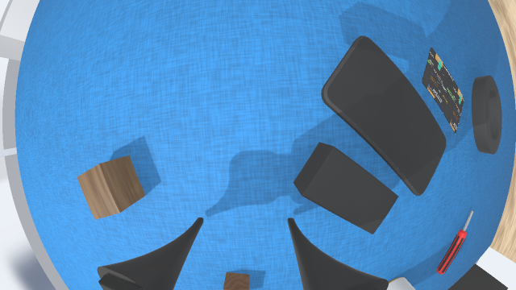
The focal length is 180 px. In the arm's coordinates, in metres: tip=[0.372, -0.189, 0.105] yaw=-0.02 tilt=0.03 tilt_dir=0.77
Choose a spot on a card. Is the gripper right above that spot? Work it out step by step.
Card: pixel (443, 89)
Spot straight below the gripper: (245, 216)
Offset right in the picture ≈ 0.206 m
Offset up in the picture ≈ 0.106 m
Picture right, in the arm's axes = (cos(yaw), sin(yaw)) = (cos(-0.02), sin(-0.02)) = (1.000, -0.020)
Picture up, in the arm's axes = (-sin(yaw), cos(yaw)) = (0.020, 1.000)
Move = offset right × picture right + offset up × picture up = 0.206 × (1.000, -0.020) + 0.106 × (0.020, 1.000) = (0.208, 0.102) m
Target = tip + move = (0.372, -0.189) + (0.208, 0.102) = (0.580, -0.087) m
Length of the move = √(0.208² + 0.102²) = 0.232 m
Lined up (within 0.02 m)? 0.232 ≥ 0.02, so no
